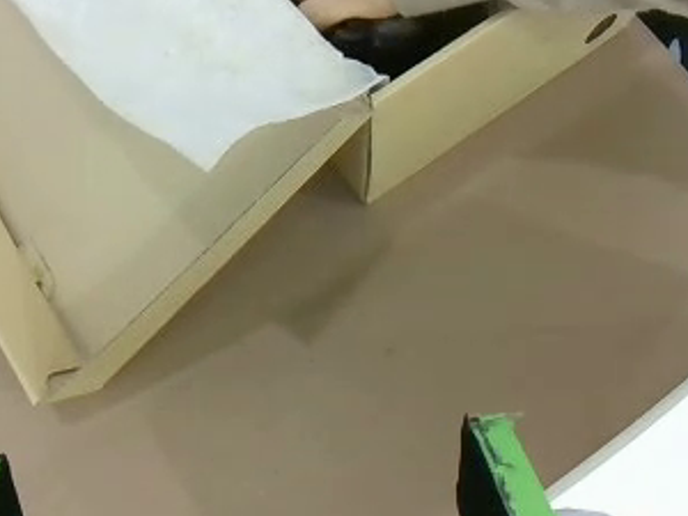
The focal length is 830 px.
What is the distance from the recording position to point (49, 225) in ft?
1.490

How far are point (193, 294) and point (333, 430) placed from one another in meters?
0.104

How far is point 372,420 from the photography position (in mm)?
422

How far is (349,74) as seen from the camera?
0.355 metres

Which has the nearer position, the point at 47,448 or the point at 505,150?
the point at 47,448

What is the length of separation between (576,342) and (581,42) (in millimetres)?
169

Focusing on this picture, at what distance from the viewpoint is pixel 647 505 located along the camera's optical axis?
273 millimetres

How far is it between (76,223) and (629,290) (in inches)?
12.10

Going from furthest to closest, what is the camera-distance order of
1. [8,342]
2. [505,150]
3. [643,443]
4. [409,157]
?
[505,150], [409,157], [8,342], [643,443]

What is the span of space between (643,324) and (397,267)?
140 millimetres

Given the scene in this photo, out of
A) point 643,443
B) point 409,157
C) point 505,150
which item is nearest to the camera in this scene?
point 643,443

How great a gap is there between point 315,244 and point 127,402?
5.21 inches

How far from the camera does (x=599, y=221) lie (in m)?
0.455

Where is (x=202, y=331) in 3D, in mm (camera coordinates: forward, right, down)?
(437, -75, 39)

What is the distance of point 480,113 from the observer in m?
0.442

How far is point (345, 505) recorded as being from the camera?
0.409 meters

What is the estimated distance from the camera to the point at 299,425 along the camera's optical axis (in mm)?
421

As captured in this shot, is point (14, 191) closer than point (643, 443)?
No

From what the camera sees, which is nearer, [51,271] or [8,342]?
[8,342]

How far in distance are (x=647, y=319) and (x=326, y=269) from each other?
0.589 feet

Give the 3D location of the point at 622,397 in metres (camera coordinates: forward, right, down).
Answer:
(0.425, 0.150, 0.075)

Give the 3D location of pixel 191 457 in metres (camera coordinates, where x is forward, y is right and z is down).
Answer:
(0.416, -0.077, 0.104)

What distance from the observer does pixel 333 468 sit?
0.415 meters
